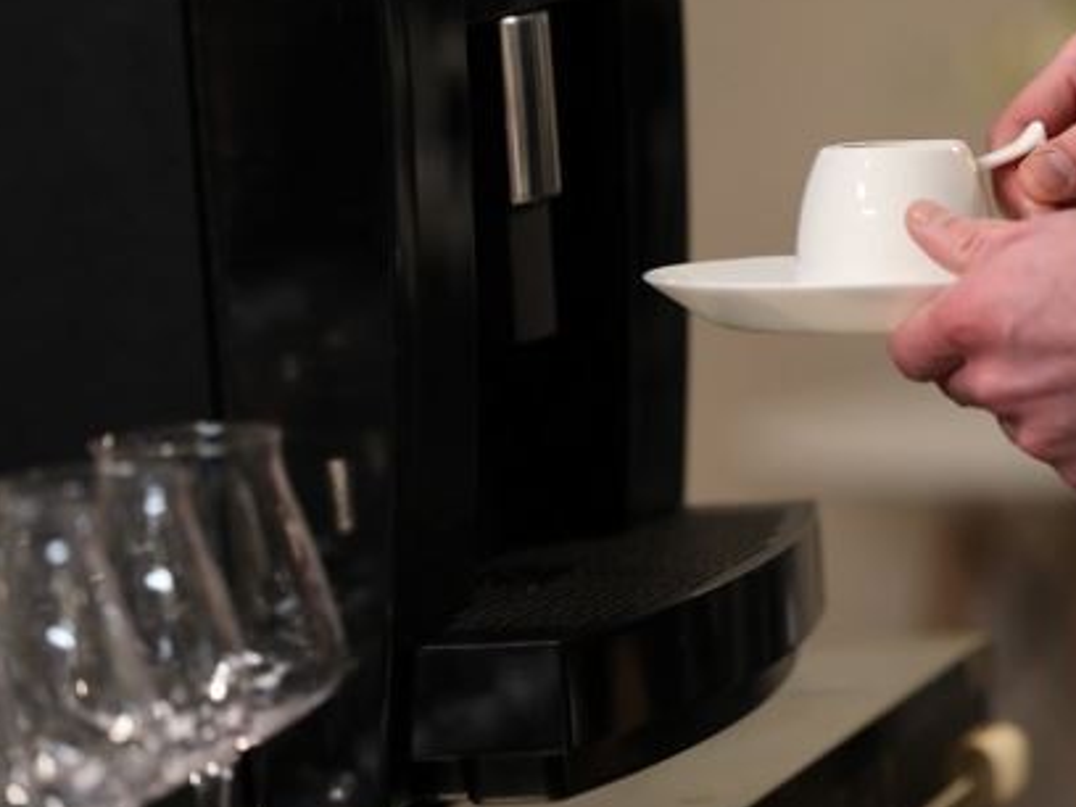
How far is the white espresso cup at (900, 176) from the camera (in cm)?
277.8
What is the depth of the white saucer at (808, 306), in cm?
271.1
